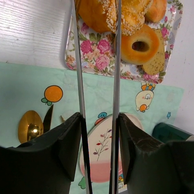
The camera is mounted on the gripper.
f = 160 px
the bread at (97, 16) depth (from camera): 9.6 in
the spot at pixel (189, 58) depth (from camera): 20.0 in
the spot at pixel (111, 58) depth (from camera): 13.8 in
the spot at pixel (77, 83) depth (from camera): 12.8 in
the spot at pixel (49, 36) depth (from camera): 10.9 in
